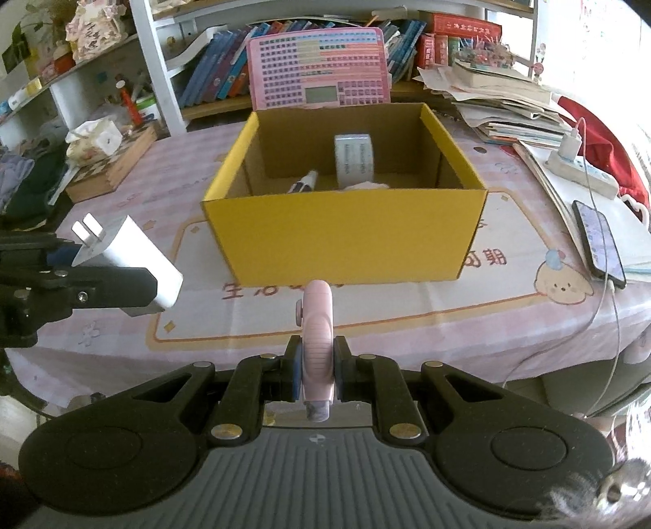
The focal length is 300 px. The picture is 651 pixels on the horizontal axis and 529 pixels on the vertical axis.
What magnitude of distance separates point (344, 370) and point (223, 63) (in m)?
0.796

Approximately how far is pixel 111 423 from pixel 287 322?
247 millimetres

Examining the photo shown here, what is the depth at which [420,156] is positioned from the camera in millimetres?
398

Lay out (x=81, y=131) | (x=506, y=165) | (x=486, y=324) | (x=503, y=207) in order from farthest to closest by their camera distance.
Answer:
1. (x=81, y=131)
2. (x=506, y=165)
3. (x=503, y=207)
4. (x=486, y=324)

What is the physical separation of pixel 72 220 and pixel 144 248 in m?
0.572

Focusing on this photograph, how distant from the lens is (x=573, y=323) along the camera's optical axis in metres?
0.247

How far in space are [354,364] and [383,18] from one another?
819mm

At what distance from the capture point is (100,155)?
20.79 inches

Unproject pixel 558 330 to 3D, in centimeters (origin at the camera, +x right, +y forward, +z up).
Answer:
(26.8, 24.9, -6.5)

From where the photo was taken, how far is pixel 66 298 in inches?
3.49

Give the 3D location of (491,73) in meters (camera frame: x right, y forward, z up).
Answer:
(0.387, 0.473, 0.432)

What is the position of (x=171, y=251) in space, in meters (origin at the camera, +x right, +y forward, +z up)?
(-0.193, 0.379, 0.027)

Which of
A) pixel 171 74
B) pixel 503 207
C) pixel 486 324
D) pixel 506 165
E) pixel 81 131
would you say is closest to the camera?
pixel 486 324

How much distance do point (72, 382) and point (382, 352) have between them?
453mm

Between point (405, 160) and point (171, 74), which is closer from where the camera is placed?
point (405, 160)

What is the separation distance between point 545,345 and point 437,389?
0.301 metres

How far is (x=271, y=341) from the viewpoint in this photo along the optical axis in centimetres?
28.2

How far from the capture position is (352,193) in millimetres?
225

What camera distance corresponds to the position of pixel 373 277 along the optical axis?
30.3 cm

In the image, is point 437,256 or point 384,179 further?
point 384,179

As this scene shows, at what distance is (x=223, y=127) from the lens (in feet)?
2.123

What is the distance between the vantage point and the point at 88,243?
0.125 metres

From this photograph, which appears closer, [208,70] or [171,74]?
[171,74]
